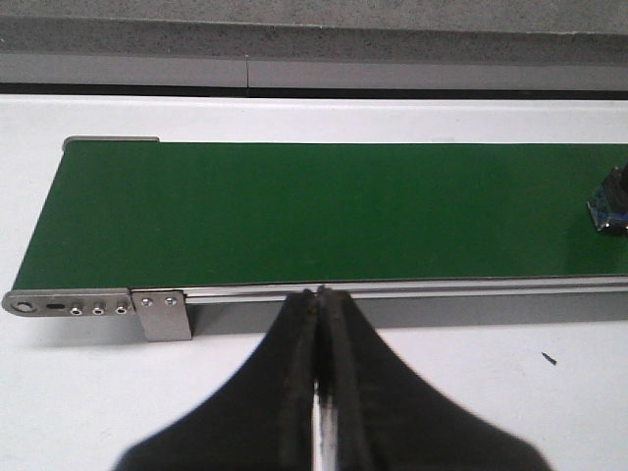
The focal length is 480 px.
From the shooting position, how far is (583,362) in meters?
0.388

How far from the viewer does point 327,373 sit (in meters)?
0.096

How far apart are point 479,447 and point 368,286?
0.934ft

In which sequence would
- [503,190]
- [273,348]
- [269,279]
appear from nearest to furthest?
[273,348] → [269,279] → [503,190]

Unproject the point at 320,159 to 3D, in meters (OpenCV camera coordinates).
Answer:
(0.005, -0.047, 0.421)

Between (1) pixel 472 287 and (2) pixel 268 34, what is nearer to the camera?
(1) pixel 472 287

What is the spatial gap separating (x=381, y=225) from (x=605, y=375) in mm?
212

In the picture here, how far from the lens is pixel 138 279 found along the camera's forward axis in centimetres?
32.7

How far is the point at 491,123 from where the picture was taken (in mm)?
584

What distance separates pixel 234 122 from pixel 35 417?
0.344m

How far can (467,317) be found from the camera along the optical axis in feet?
1.341

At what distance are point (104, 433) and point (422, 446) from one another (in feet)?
1.083

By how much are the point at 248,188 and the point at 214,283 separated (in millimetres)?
93

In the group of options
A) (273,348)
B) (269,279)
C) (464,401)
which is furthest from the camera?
(464,401)

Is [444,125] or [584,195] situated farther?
[444,125]

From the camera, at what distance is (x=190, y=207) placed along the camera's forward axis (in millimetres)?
373

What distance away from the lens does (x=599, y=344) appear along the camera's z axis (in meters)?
0.397

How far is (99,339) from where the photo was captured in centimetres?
36.9

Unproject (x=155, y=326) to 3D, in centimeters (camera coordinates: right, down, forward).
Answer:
(-11.6, 8.2, 35.1)

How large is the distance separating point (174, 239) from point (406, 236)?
0.174 metres

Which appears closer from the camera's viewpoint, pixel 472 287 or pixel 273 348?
pixel 273 348

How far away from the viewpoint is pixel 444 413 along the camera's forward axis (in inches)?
2.63

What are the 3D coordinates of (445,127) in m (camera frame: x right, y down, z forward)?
(0.156, -0.103, 0.573)
